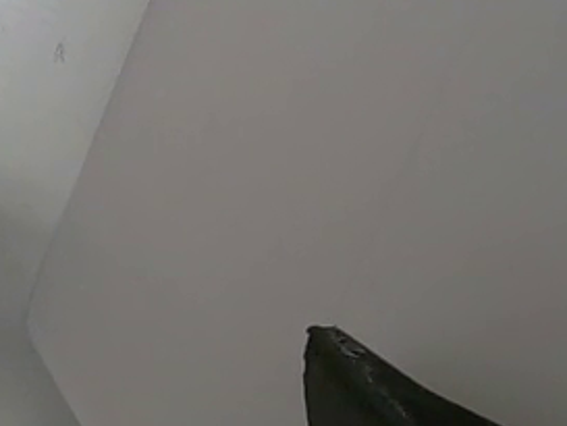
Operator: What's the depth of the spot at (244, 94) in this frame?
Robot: 21.9 centimetres
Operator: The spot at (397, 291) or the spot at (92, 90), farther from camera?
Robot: the spot at (92, 90)
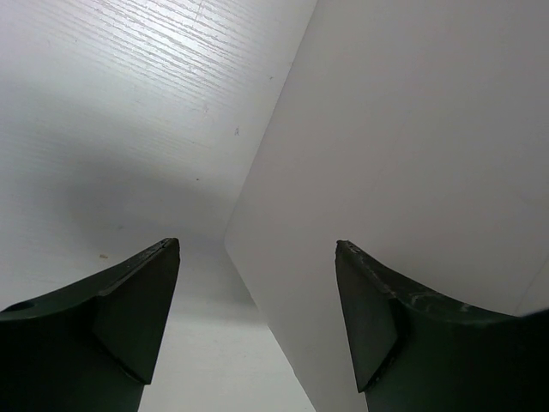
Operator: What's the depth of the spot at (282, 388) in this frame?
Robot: 41.9 centimetres
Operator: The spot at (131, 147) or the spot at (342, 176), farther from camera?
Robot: the spot at (131, 147)
